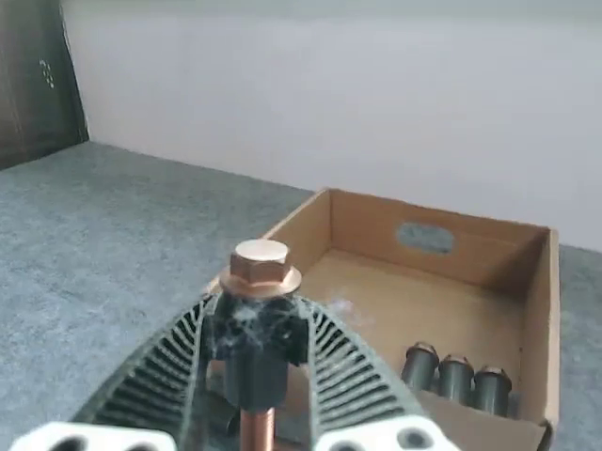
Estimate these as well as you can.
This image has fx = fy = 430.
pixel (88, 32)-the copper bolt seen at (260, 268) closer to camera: the copper bolt seen at (260, 268)
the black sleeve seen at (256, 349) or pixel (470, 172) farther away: pixel (470, 172)
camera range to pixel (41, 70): 26.0 in
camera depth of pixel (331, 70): 18.0 in
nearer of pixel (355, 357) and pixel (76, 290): pixel (355, 357)
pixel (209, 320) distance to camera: 4.4 in
